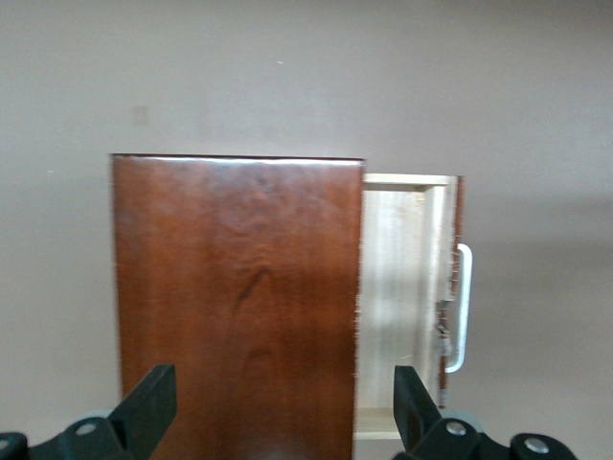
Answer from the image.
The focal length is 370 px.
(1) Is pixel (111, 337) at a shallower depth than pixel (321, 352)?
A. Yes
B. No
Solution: B. No
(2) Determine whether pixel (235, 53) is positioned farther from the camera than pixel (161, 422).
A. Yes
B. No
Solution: A. Yes
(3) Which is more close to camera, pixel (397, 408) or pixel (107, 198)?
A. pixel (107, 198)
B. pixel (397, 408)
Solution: B. pixel (397, 408)
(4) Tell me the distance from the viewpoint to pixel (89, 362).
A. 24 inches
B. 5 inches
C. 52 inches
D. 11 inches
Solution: A. 24 inches
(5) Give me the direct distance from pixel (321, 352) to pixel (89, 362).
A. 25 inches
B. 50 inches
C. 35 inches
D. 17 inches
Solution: D. 17 inches
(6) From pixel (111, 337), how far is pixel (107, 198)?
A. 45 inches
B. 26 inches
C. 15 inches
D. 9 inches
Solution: D. 9 inches
